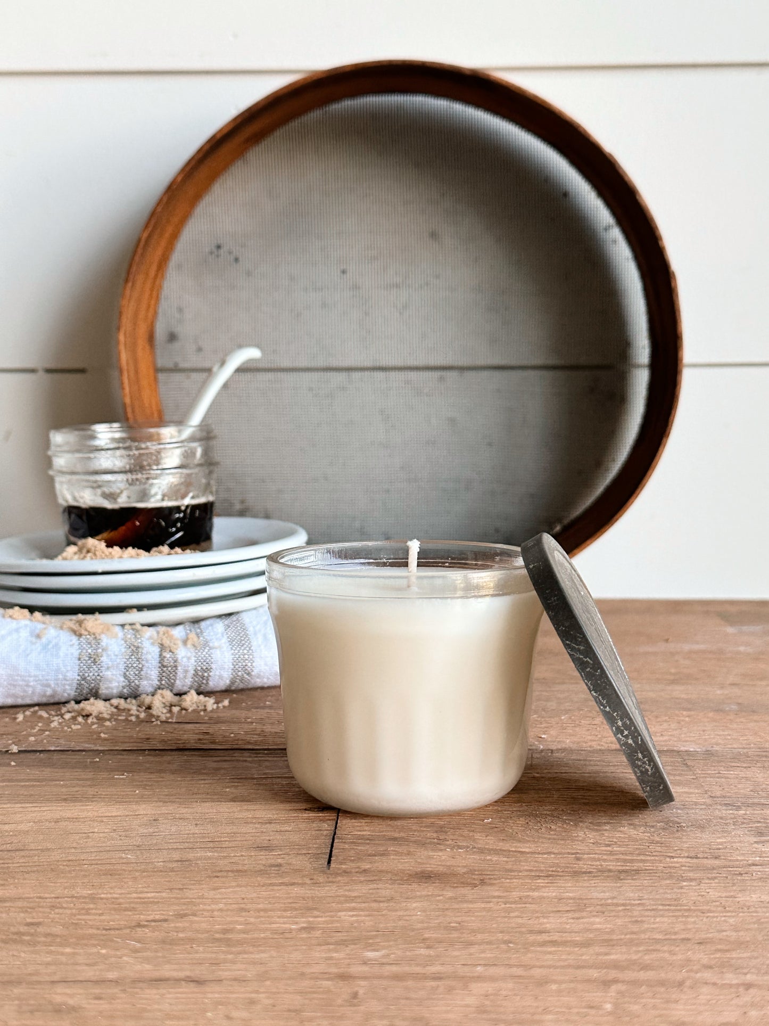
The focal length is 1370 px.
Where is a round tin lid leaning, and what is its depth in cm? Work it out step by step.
Location: (595, 660)
Endpoints: (535, 536), (667, 803)
Size in the image = √((667 − 535)² + (803 − 536)²) = 298 px
Actual size ≈ 9.6 cm
Distance from the camera = focal length × actual size / size in the image = 1370 × 9.6 / 298 = 44.1 cm
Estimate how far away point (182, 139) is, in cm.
74.9
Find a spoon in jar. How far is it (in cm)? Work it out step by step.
Location: (218, 382)
Endpoints: (184, 423), (248, 346)
Size in the image = √((248 − 184)² + (423 − 346)²) = 100 px
Actual size ≈ 5.0 cm
Distance from the camera = focal length × actual size / size in the image = 1370 × 5.0 / 100 = 68.5 cm
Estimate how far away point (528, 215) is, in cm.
72.5
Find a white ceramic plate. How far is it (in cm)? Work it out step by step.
Location: (184, 612)
Endpoints: (54, 620), (265, 601)
Size in the image = √((265 − 54)² + (620 − 601)²) = 212 px
Actual size ≈ 9.1 cm
Distance from the camera = focal length × actual size / size in the image = 1370 × 9.1 / 212 = 58.8 cm
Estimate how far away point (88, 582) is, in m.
0.58
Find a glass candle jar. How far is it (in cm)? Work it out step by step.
Location: (404, 673)
Endpoints: (363, 542), (449, 811)
Size in the image = √((449 − 363)² + (811 − 542)²) = 282 px
Actual size ≈ 9.3 cm
Distance from the camera = focal length × actual size / size in the image = 1370 × 9.3 / 282 = 45.2 cm
